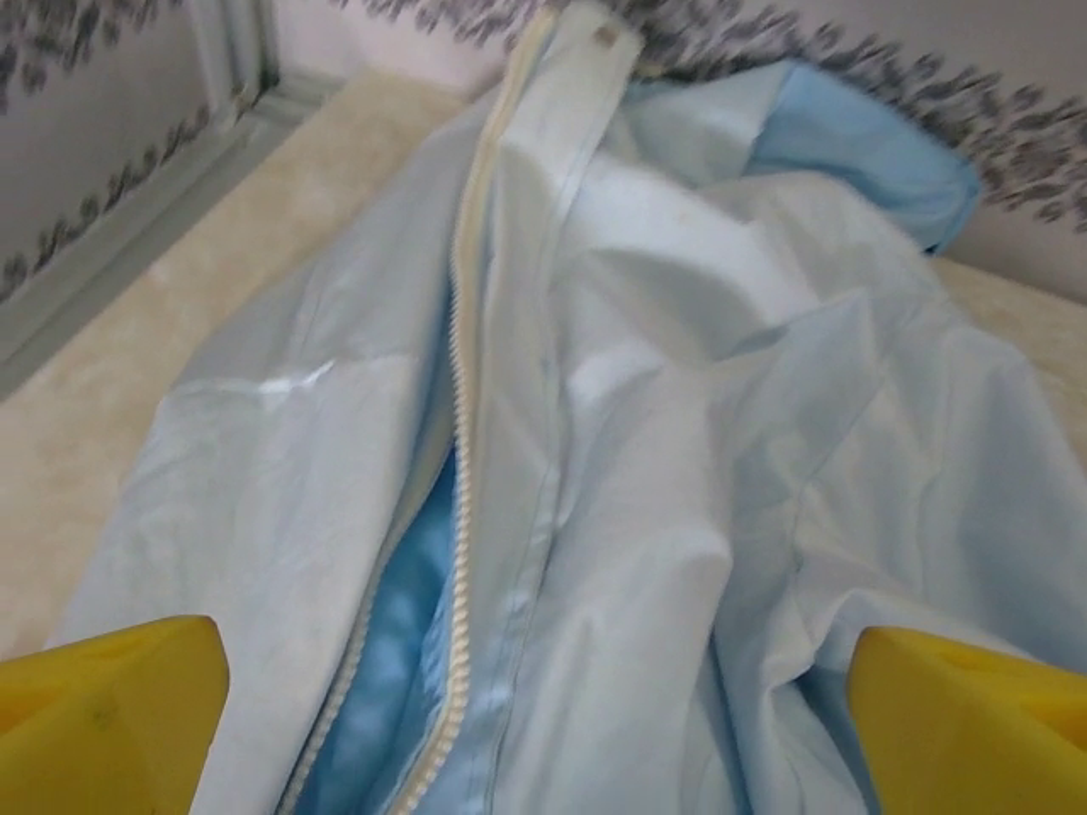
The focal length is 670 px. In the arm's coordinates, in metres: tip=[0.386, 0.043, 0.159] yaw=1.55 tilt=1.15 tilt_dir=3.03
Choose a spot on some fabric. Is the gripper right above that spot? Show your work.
Fabric: at (680, 510)
Spot straight below the gripper: (458, 787)
Gap right in the picture ~ 0.058 m
Gap up in the picture ~ 0.073 m
Picture right, in the arm's axes = (cos(yaw), sin(yaw)) = (cos(1.55), sin(1.55)) = (0.021, 1.000)
Picture up, in the arm's axes = (-sin(yaw), cos(yaw)) = (-1.000, 0.021)
Move = gap right * picture right + gap up * picture up = 0.058 * (0.021, 1.000) + 0.073 * (-1.000, 0.021) = (-0.072, 0.060) m
New position = tip + move = (0.386, 0.043) + (-0.072, 0.060) = (0.314, 0.103) m
Length of the move = sqrt((-0.072)**2 + 0.060**2) = 0.094 m
Lined up (within 0.02 m)? 0.094 >= 0.02, so no
